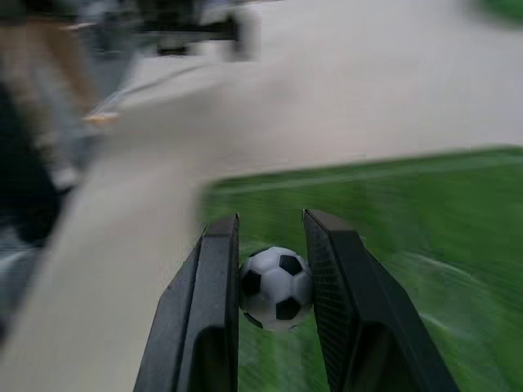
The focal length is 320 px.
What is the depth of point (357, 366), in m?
0.063
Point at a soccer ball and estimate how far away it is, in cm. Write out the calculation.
Pixel: (276, 287)
Edge pixels: (276, 247), (276, 331)
Size in the image = 331 − 247 = 84 px
Physical size ≈ 2.2 cm
Depth = focal length × physical size / size in the image = 320 × 2.2 / 84 = 8.4 cm
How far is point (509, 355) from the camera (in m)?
0.138
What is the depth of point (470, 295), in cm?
15.8
